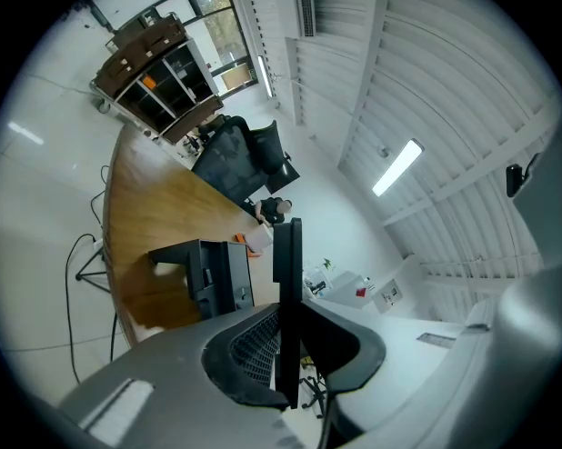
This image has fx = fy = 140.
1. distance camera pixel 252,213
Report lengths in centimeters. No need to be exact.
I'd estimate 202 centimeters.
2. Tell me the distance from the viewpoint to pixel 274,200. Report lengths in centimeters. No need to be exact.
216 centimeters.
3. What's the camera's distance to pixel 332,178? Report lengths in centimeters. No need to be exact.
Roughly 263 centimeters.
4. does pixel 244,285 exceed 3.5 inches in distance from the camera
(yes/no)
yes
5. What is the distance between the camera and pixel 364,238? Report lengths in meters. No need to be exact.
It's about 2.25 meters away.
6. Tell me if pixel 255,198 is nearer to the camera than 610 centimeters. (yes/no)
yes
